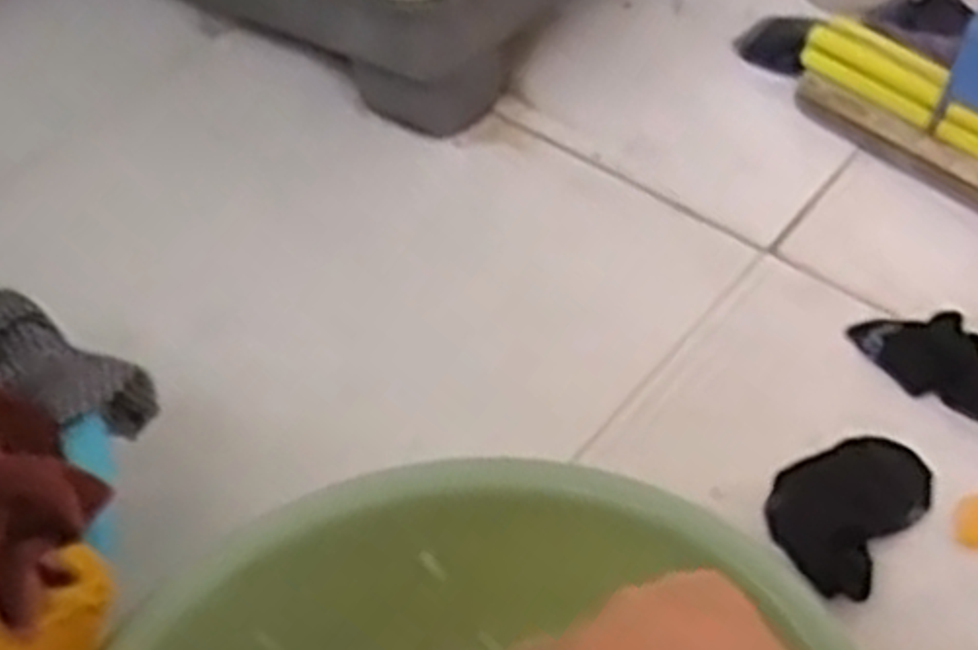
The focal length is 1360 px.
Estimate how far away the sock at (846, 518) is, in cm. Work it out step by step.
Opposite edges: (911, 449), (813, 589)
Physical span ≈ 10.4 cm
Apparent span = √((911 − 813)² + (589 − 449)²) = 171 px
Depth = focal length × physical span ÷ apparent span = 1360 × 10.4 ÷ 171 = 82.7 cm
